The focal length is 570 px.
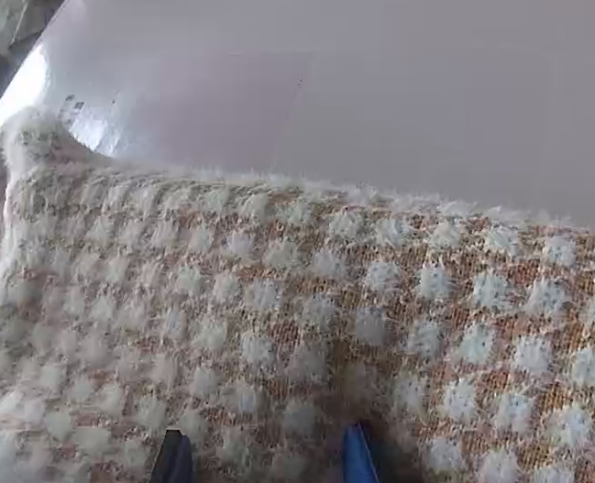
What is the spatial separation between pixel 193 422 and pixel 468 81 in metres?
0.15

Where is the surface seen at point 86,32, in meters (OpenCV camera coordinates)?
(-0.137, -0.143, 0.342)

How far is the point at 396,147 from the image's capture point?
19.6 centimetres

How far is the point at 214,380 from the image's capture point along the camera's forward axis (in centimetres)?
13.5

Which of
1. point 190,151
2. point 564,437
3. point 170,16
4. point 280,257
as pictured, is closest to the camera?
point 564,437

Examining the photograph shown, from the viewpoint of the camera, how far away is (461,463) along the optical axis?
4.24 inches

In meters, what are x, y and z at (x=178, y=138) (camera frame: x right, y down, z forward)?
(-0.053, -0.047, 0.249)

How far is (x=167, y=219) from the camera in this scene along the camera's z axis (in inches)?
6.45

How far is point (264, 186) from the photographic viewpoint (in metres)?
0.16

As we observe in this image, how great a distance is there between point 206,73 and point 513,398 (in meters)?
0.21

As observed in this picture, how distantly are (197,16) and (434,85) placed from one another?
0.498ft

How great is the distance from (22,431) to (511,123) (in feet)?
0.61

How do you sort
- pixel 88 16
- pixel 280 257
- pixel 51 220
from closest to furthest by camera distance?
pixel 280 257, pixel 51 220, pixel 88 16

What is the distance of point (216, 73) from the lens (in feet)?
0.85

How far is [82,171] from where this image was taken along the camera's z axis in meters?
0.19

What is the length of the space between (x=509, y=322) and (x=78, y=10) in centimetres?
37.3

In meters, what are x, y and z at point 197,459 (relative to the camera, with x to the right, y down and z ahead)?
(-0.024, 0.053, 0.128)

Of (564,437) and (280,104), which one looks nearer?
(564,437)

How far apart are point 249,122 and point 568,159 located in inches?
5.05

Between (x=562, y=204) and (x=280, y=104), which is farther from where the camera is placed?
(x=280, y=104)

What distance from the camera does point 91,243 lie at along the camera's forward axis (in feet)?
0.56

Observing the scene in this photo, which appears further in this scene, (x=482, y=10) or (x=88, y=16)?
(x=88, y=16)

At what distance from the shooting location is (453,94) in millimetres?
196
